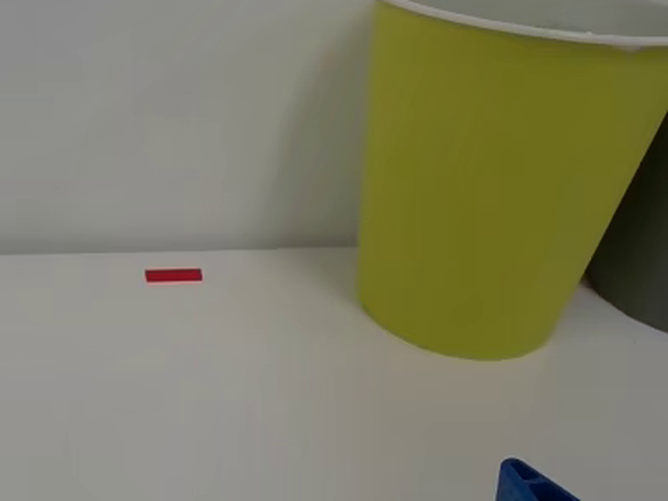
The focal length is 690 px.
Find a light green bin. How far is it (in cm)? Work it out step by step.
Position in the image: (501, 199)
Edges: (363, 159), (633, 176)
Size in the image = √((633 − 363)² + (176 − 159)²) = 271 px
True size ≈ 17.2 cm
Distance = focal length × true size / size in the image = 690 × 17.2 / 271 = 43.8 cm
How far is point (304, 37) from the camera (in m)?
0.528
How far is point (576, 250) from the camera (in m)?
0.453
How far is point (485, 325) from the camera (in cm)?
47.6
